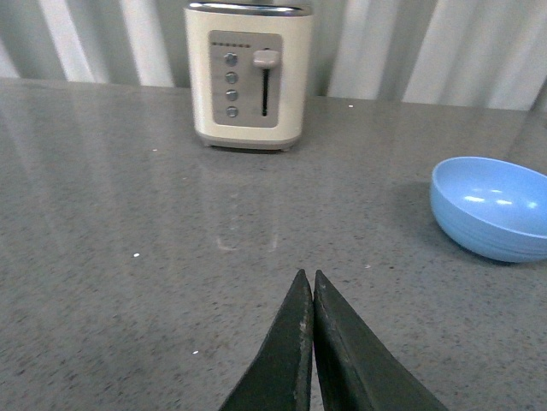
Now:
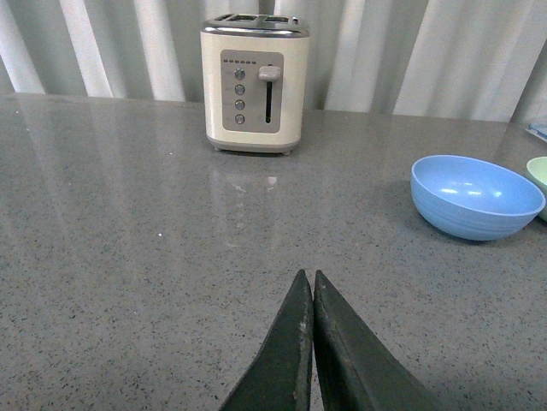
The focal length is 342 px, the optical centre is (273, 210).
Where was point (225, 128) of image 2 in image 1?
[215, 121]
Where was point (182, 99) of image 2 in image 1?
[171, 85]
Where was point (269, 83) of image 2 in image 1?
[266, 70]
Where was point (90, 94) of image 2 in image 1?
[69, 79]
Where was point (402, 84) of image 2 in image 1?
[413, 68]
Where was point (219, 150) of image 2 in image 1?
[209, 146]
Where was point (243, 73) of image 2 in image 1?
[235, 58]
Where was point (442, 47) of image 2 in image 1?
[459, 27]
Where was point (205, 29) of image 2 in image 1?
[190, 5]
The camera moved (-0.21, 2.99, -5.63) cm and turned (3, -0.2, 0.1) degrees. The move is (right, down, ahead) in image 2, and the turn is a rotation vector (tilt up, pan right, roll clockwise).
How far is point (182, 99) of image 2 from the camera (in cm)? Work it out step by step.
Match in image 1: (171, 85)
Lens distortion: small
Without the rotation = (171, 85) rotated by (-3, 0.2, -0.1) degrees = (174, 105)
Disparity in x = 174 − 182 = -8 px, too small to triangulate
Estimated depth ≈ 78.1 cm
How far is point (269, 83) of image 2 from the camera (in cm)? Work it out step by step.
Match in image 1: (266, 70)
Lens distortion: small
Without the rotation = (266, 70) rotated by (-3, 0.2, -0.1) degrees = (267, 91)
Disparity in y = 91 − 83 = 8 px, too small to triangulate
Estimated depth ≈ 45.5 cm
